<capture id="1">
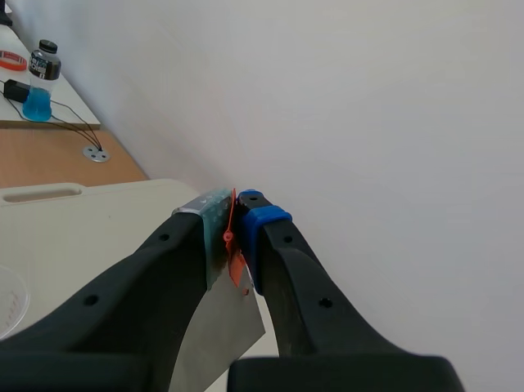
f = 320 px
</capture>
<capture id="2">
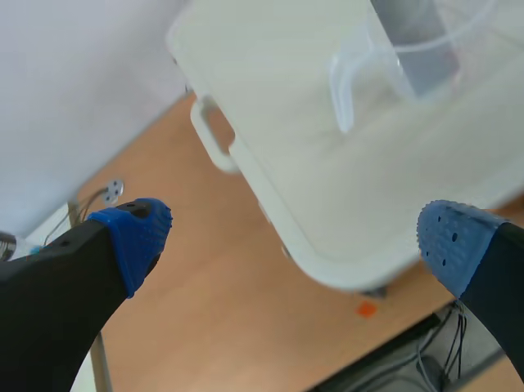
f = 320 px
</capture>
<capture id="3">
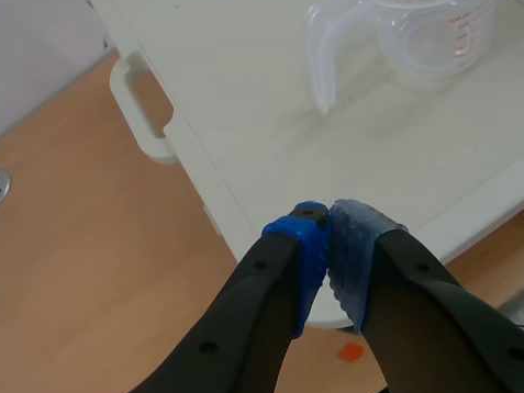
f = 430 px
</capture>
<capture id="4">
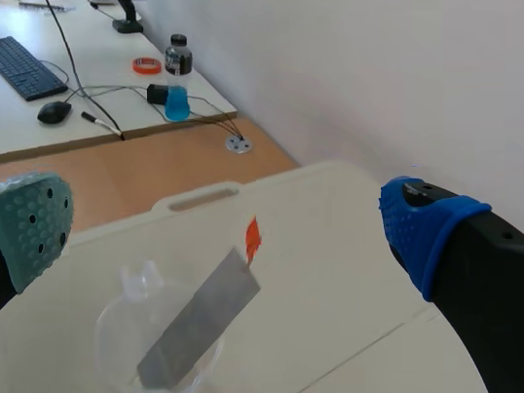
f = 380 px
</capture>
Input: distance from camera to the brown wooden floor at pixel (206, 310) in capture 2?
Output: 573 millimeters
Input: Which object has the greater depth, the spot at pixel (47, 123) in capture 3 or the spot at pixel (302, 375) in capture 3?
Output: the spot at pixel (47, 123) in capture 3
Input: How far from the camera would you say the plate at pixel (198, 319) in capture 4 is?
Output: 313 millimeters
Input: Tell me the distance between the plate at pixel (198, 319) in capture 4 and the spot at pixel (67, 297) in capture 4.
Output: 162 millimeters
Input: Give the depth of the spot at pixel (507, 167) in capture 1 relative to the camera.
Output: 479 millimeters
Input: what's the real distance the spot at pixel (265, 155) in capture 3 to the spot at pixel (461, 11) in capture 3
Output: 159 millimeters
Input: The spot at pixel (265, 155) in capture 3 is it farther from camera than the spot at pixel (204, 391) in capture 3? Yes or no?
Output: yes
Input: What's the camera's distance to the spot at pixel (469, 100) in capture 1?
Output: 492 millimeters
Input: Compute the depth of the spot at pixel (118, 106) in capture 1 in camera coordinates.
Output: 1014 millimeters
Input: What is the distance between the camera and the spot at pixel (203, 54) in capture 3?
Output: 392 millimeters
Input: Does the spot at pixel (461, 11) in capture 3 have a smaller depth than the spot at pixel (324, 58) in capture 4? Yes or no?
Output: yes
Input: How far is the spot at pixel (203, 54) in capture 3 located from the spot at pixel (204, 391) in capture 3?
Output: 368 millimeters
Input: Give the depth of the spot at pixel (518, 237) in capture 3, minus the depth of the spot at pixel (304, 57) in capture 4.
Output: -418 millimeters
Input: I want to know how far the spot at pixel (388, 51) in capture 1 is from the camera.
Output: 545 millimeters
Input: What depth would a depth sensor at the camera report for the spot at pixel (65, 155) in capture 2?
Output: 792 millimeters
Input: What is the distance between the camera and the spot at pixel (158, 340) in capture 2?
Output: 593 millimeters
